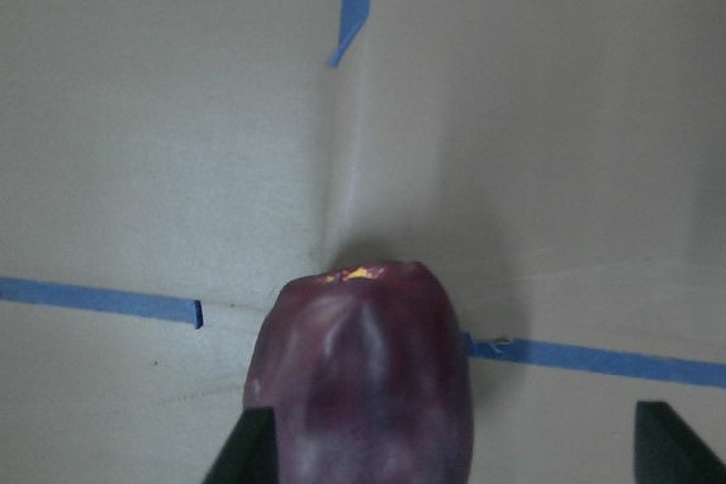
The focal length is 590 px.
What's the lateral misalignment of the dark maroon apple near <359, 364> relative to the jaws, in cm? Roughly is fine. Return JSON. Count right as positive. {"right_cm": -3}
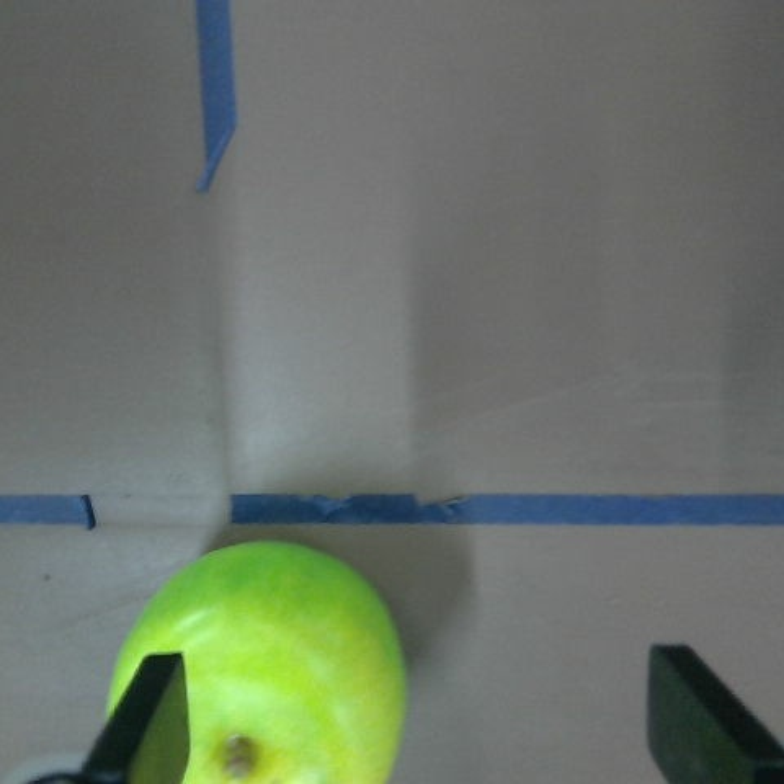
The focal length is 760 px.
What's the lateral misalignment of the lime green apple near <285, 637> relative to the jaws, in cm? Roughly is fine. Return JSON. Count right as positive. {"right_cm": -3}
